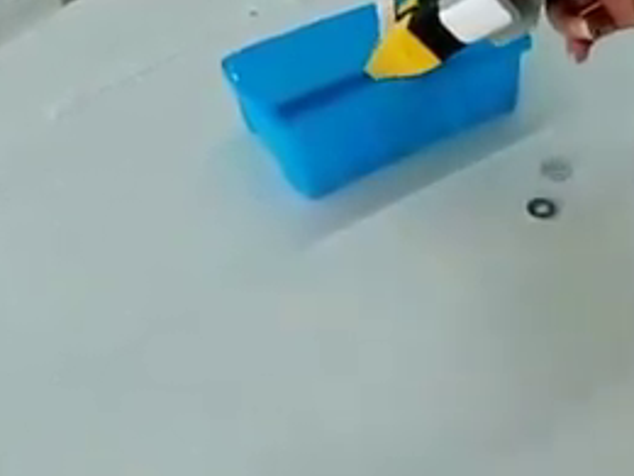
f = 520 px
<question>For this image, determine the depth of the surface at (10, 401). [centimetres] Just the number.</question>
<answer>25</answer>
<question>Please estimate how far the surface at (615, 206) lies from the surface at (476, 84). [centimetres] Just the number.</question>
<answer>11</answer>
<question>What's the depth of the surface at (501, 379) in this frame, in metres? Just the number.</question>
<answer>0.20</answer>
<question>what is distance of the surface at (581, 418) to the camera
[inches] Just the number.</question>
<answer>7</answer>
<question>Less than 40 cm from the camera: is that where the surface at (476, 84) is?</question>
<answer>yes</answer>
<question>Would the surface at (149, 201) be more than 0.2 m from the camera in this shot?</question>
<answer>yes</answer>
